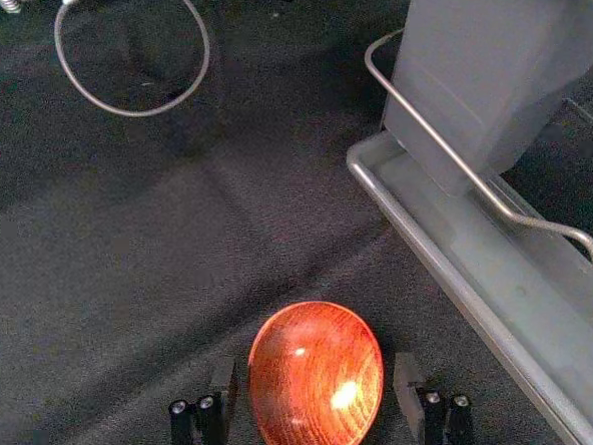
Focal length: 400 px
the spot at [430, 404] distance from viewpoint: 13.3 centimetres
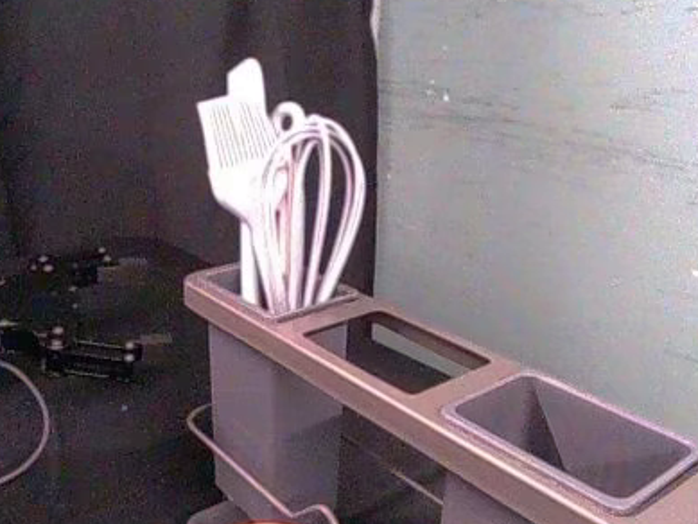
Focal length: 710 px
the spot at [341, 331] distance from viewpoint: 30.3 centimetres
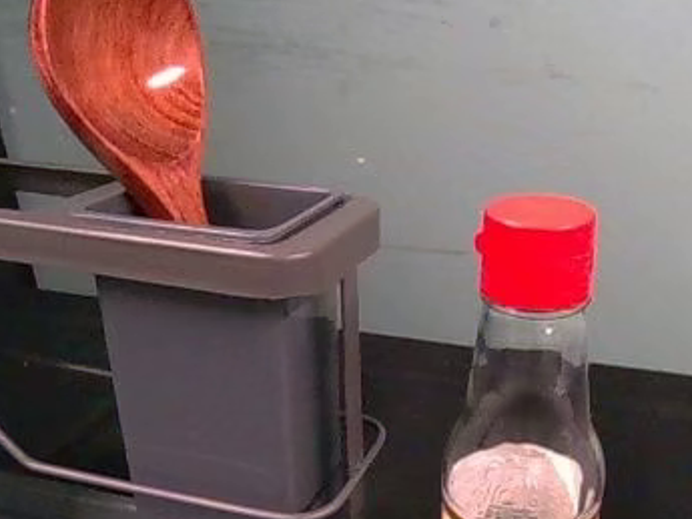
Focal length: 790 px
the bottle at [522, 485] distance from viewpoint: 20.8 centimetres
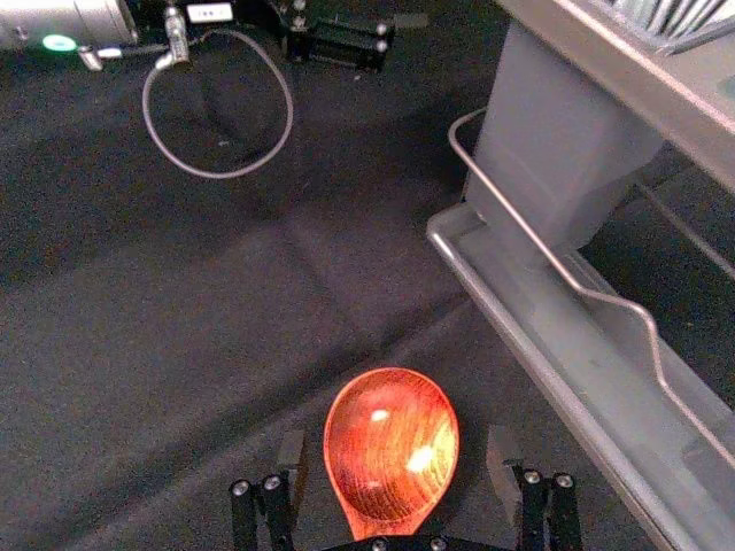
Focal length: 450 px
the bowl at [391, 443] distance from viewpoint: 20.3 centimetres
